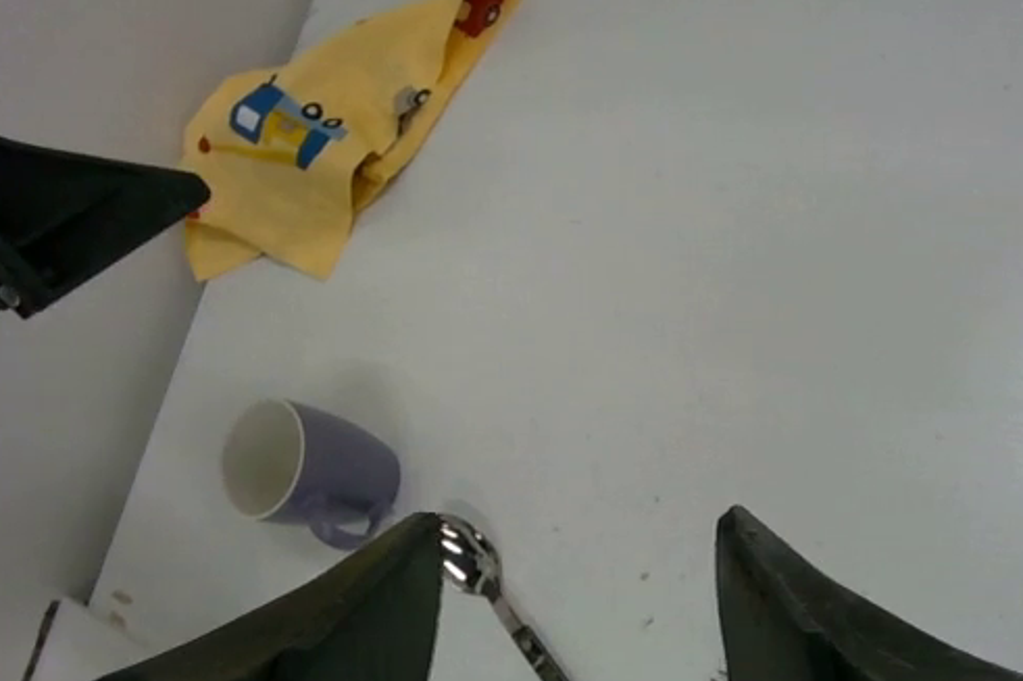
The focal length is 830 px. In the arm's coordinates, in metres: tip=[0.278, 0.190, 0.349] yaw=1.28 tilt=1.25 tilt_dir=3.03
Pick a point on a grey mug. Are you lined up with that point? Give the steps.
Grey mug: pixel (298, 465)
Going straight down, the gripper lands at: (904, 637)
Gap right in the image ≈ -0.329 m
Gap up in the image ≈ 0.111 m
Image right, in the arm's axes = (cos(yaw), sin(yaw)) = (cos(1.28), sin(1.28)) = (0.287, 0.958)
Image up, in the arm's axes = (-sin(yaw), cos(yaw)) = (-0.958, 0.287)
Move = gap right · image right + gap up · image up = -0.329 · (0.287, 0.958) + 0.111 · (-0.958, 0.287) = (-0.201, -0.283) m
Target = tip + move = (0.278, 0.190) + (-0.201, -0.283) = (0.077, -0.093) m
Length of the move = √((-0.201)² + (-0.283)²) = 0.347 m
Lined up (within 0.02 m)? 0.347 ≥ 0.02, so no
